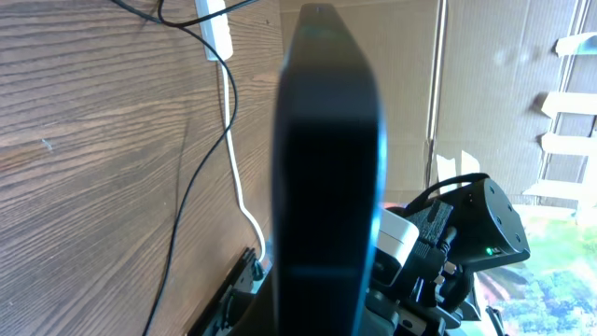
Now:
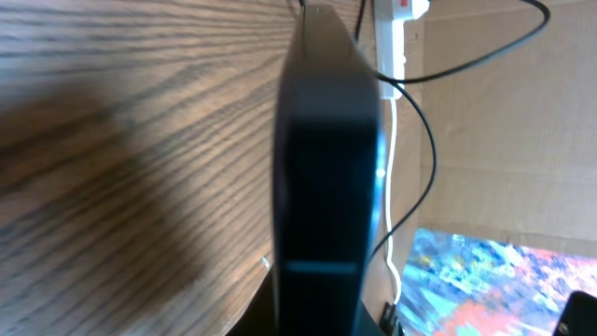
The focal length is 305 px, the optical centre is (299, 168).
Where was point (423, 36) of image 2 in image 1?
[279, 24]
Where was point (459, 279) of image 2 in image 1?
hidden
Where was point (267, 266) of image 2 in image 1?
[49, 148]
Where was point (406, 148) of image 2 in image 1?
[260, 116]
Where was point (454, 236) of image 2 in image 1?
hidden
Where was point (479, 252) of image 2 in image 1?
hidden
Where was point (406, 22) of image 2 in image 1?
[247, 6]
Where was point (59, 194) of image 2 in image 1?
out of view
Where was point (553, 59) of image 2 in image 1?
[373, 46]
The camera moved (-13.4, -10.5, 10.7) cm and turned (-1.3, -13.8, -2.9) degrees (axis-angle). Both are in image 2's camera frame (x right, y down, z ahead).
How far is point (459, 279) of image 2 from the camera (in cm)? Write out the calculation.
In image 1: hidden, so can't triangulate
Depth ≈ 93.8 cm
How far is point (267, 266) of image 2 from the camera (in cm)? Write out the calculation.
In image 1: (49, 148)
Lens distortion: small
Corrected for the turn = (49, 148) rotated by (1.3, 13.8, 2.9) degrees = (154, 135)
Disparity in y = 135 − 266 = -131 px
Pixels from centre = 135 − 168 = -33 px
Depth = (focal length × move down − pixels from centre × move ahead) ÷ disparity = (305 × (-10.5) − (-33) × 10.7) ÷ (-131) = (-3202.5 − (-353.1)) ÷ (-131) = -2849.4 ÷ (-131) = 21.8 cm
